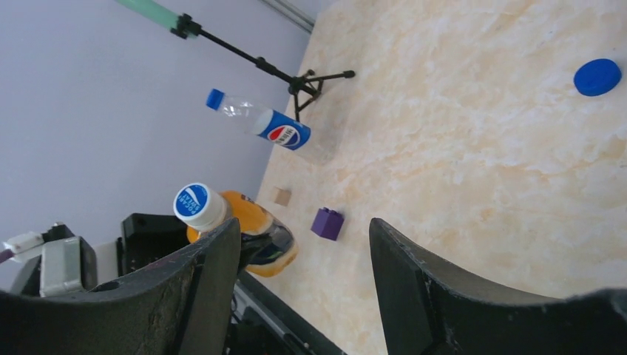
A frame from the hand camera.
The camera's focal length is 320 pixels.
**Question:** Forward gap along the approach axis between gripper tips and the purple cube at (330, 220) in centimetres? Digits only.
**Answer:** 19

**Question:** Is the blue cap at (597, 75) left or right of the gripper, and by how much in centimetres? Digits only. Positive means right.
**Answer:** 25

**Question:** How far should you strafe to line up with the purple cube at (330, 220) in centimetres? Digits only. Positive means right.
**Answer:** 3

**Question:** Along the line the hand is pointing, how far ahead of the fingertips does the blue cap at (597, 75) lie in centimetres? Digits only.
**Answer:** 16

